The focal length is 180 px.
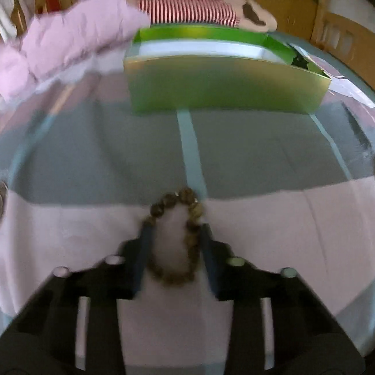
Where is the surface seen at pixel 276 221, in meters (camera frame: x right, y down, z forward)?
(0.074, 0.028, 0.132)

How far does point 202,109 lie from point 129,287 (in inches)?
7.67

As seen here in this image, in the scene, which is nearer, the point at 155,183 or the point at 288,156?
the point at 155,183

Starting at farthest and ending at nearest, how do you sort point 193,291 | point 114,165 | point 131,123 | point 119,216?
point 131,123, point 114,165, point 119,216, point 193,291

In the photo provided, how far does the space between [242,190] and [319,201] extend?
0.088 metres

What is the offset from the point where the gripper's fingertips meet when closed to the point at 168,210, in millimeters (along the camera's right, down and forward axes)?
(-5, -14, 3)

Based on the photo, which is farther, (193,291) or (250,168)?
(250,168)

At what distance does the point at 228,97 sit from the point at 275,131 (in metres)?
0.069

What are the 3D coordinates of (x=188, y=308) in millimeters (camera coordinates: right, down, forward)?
(2, 82, 100)

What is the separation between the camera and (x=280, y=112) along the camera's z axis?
0.681 feet

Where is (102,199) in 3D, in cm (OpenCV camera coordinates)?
(-7.1, 1.0, 13.6)

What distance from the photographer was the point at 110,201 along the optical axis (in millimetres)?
135

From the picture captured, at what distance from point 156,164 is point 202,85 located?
0.325ft

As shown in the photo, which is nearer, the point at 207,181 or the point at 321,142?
the point at 207,181

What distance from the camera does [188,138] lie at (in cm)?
17.2

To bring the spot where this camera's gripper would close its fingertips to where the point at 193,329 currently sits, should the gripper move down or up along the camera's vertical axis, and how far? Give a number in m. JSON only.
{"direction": "down", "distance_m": 0.065}

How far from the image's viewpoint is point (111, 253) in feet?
0.377

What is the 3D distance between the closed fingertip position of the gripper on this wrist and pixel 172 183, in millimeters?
38

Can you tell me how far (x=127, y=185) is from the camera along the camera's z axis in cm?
14.3

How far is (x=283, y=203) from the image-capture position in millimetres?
140

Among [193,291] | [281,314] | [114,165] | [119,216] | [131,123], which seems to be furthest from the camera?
[131,123]

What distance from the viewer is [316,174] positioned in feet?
0.520

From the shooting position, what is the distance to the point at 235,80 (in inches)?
6.39

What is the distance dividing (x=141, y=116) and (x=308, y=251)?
0.219 metres

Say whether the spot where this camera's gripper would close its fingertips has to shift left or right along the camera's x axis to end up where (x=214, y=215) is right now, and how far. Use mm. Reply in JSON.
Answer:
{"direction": "right", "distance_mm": 31}

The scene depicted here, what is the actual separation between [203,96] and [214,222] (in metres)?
0.137

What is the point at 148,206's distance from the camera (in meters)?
0.135
